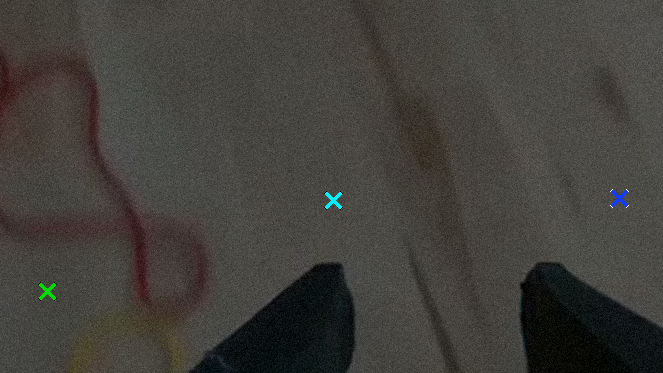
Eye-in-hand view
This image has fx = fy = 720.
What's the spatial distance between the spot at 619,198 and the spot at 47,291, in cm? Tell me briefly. Roughly 18.1 cm in a straight line.
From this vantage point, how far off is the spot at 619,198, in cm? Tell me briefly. Around 22.4 cm.
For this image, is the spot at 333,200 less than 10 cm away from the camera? nope
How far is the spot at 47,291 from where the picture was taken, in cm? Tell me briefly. It's about 22.8 cm away.
